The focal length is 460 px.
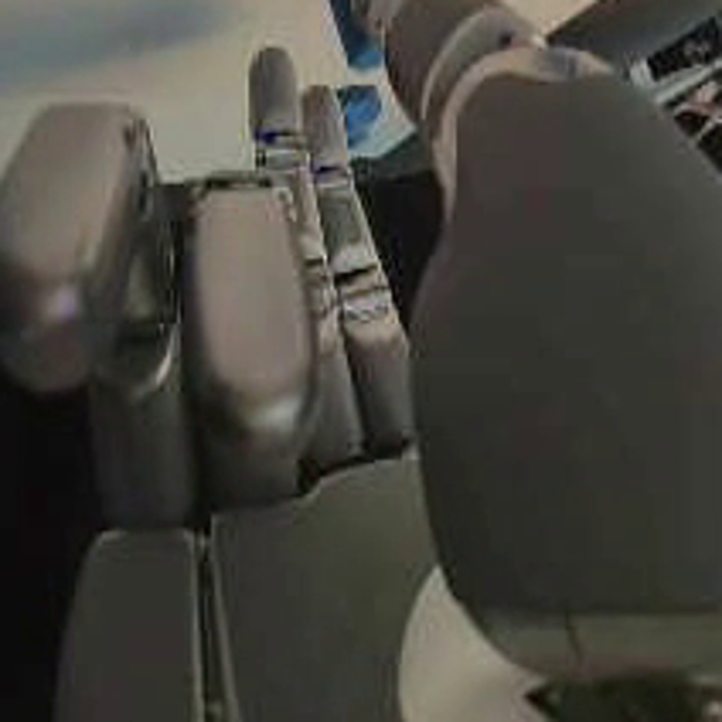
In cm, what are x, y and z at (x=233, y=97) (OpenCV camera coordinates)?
(-6.5, -9.8, 20.3)

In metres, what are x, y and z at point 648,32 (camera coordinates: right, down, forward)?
(0.347, -0.303, 0.410)

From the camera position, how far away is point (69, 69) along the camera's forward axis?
0.129 meters

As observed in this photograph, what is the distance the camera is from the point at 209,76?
0.177 m

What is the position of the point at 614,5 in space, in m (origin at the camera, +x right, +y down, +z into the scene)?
(0.210, -0.228, 0.285)

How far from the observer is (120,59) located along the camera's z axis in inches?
5.43

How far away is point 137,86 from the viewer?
6.24 inches

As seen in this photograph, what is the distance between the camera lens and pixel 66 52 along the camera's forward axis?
0.121 metres

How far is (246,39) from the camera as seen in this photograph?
0.533 ft

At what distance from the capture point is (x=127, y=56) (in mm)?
138

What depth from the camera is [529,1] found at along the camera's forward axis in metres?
0.218

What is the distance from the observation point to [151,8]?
0.400ft
